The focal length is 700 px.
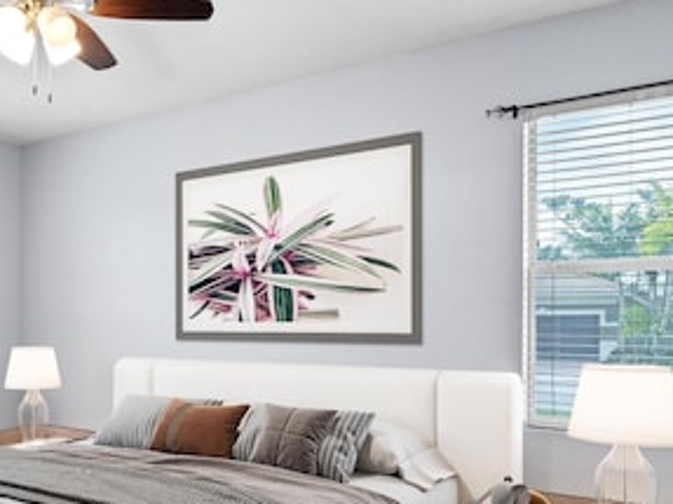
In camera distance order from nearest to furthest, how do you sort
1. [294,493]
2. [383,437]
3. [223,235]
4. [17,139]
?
[294,493]
[383,437]
[223,235]
[17,139]

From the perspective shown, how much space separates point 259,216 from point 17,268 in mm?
2203

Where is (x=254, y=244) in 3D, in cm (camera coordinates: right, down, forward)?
(-50, -3, 408)

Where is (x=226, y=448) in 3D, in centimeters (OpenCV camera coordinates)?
(-52, 92, 314)

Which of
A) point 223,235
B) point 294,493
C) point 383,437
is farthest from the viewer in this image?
point 223,235

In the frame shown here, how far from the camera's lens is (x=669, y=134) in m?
3.23

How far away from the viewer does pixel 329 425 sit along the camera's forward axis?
10.1 ft

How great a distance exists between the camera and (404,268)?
3.67m

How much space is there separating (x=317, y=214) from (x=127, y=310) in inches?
60.6

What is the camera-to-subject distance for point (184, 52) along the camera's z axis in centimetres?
357

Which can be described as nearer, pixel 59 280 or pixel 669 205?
pixel 669 205

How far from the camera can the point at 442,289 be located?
11.8 feet

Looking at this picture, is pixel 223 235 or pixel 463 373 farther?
pixel 223 235

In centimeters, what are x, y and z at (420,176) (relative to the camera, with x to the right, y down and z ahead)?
(39, -36, 367)

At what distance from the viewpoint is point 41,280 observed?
4.93 m

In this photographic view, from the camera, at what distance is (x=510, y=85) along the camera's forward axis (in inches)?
139

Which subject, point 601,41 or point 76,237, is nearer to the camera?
point 601,41

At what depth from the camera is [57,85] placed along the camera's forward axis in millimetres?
3933

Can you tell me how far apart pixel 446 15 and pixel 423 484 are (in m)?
2.07

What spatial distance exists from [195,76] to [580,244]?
7.05ft

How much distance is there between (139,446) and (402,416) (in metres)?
1.32

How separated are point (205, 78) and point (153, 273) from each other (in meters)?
1.27

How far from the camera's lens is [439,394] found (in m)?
3.34
